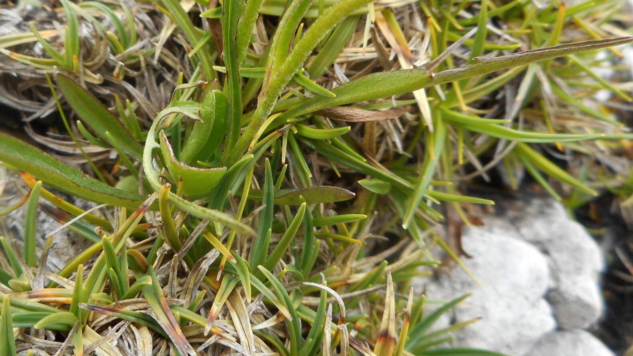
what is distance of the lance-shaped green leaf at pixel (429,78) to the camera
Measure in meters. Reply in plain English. Somewhere near 0.098 metres.
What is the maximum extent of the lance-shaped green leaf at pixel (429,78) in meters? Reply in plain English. About 0.062 metres.
